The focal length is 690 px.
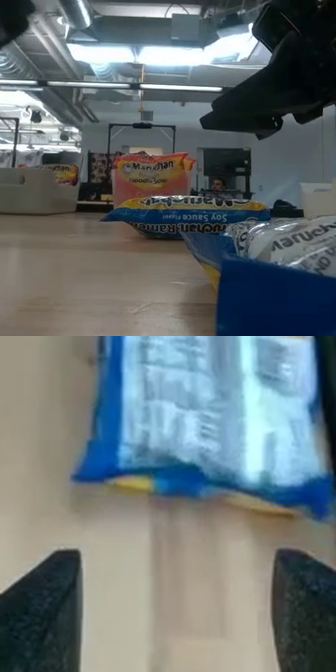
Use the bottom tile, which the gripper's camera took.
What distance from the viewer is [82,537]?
278mm

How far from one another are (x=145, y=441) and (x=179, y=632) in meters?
0.077

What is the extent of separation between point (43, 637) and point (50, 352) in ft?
0.850

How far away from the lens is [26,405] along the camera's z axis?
297 mm

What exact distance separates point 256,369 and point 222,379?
0.066ft

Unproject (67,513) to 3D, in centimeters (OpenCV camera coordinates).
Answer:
(-4.2, 0.4, 28.0)

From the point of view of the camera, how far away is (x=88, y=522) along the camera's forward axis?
0.926 ft

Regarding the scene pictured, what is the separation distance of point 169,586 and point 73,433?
0.079 m

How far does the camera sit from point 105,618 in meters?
0.266

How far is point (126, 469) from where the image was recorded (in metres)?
0.277

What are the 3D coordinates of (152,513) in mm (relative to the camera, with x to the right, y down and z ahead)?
(-8, 4, 295)

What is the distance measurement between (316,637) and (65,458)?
0.215 m

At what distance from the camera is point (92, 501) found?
0.287 meters

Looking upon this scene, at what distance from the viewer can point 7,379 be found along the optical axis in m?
0.299

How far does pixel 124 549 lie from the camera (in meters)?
0.283

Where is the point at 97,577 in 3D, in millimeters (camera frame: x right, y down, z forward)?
(-29, 29, 273)

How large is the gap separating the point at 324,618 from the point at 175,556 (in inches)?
8.03

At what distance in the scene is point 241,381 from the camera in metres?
0.308
